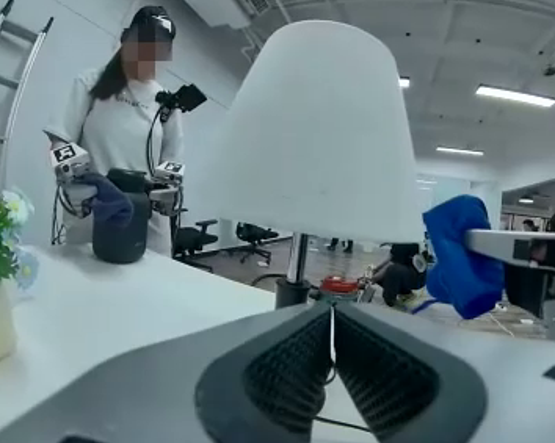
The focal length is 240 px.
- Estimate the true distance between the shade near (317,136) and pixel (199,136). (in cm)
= 324
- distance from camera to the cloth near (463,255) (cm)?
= 20
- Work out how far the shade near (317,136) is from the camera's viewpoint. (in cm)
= 13
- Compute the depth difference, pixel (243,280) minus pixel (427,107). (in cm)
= -132
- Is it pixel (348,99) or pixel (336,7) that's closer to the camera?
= pixel (348,99)
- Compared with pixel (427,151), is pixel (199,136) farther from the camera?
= no
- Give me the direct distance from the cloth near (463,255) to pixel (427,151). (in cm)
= 629
